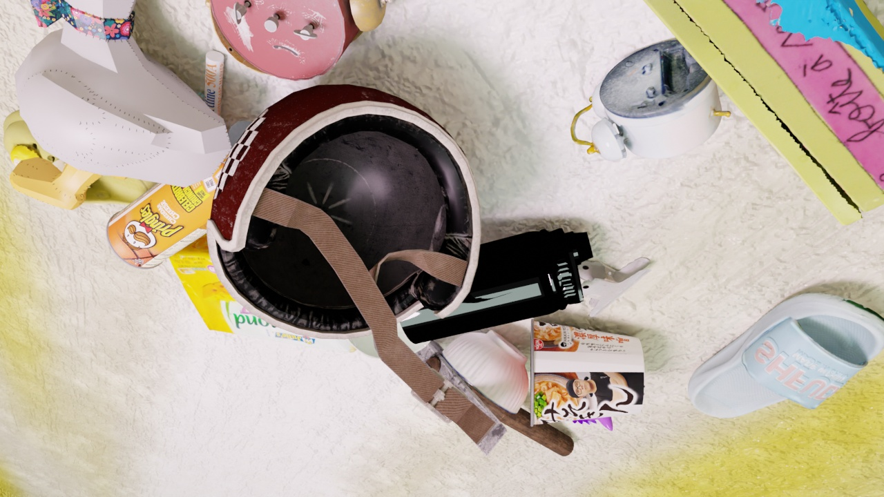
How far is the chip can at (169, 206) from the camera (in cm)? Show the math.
Opposite edges: (106, 232), (249, 122)
Physical size parallel to the image plane: about 19.4 cm
Size in the image = sqrt((249 - 106)^2 + (232 - 122)^2) = 180 px
Focal length: about 630 px
Distance from the camera = focal length * physical size / size in the image = 630 * 19.4 / 180 = 67.9 cm
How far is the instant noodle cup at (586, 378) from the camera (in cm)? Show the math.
Opposite edges: (530, 372), (644, 372)
Physical size parallel to the image plane: about 13.2 cm
Size in the image = 644 - 530 = 114 px
Distance from the camera = focal length * physical size / size in the image = 630 * 13.2 / 114 = 72.9 cm
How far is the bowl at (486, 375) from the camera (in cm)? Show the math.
Opposite edges: (449, 342), (524, 402)
Physical size parallel to the image plane: about 11.9 cm
Size in the image = sqrt((524 - 449)^2 + (402 - 342)^2) = 96 px
Distance from the camera = focal length * physical size / size in the image = 630 * 11.9 / 96 = 78.1 cm
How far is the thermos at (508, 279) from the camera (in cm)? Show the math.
Opposite edges: (401, 322), (579, 281)
Physical size parallel to the image plane: about 18.8 cm
Size in the image = sqrt((579 - 401)^2 + (322 - 281)^2) = 183 px
Distance from the camera = focal length * physical size / size in the image = 630 * 18.8 / 183 = 64.7 cm
